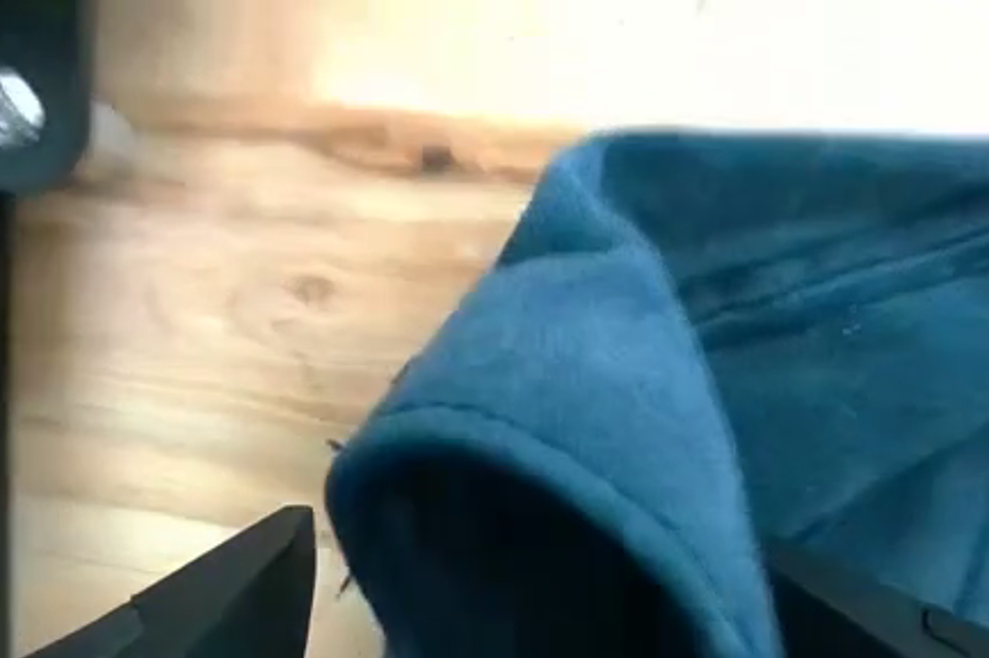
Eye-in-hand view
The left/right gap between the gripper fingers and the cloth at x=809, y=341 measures 5.1 cm right.
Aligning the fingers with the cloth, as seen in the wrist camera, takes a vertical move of 2.5 cm up.
